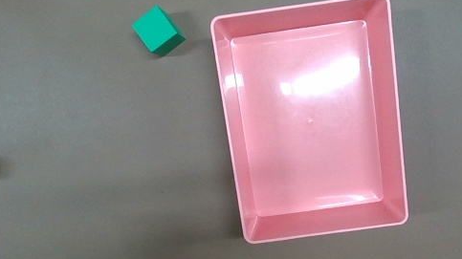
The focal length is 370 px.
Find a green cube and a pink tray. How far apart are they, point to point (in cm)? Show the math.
Green cube: pixel (155, 27), depth ≈ 53.8 cm
Pink tray: pixel (306, 70), depth ≈ 59.2 cm
Offset in the image plane ≈ 22.9 cm
Depth offset = 59.2 − 53.8 = 5.4 cm
Total distance = √(offset in the image plane² + depth offset²) = √(22.9² + 5.4²) = 23.5 cm
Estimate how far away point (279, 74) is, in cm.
59.4
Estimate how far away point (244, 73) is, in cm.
59.5
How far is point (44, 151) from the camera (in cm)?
62.1
